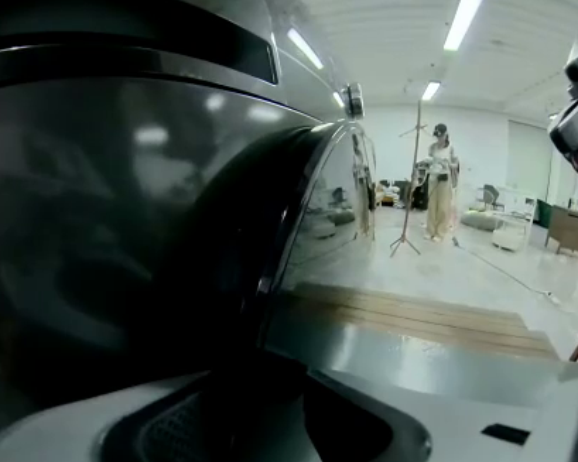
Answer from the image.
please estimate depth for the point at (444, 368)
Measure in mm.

792

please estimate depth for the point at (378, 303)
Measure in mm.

1367

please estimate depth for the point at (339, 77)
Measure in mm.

4164

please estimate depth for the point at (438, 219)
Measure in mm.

2648

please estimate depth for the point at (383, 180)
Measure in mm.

5289

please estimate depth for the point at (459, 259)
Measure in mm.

2215

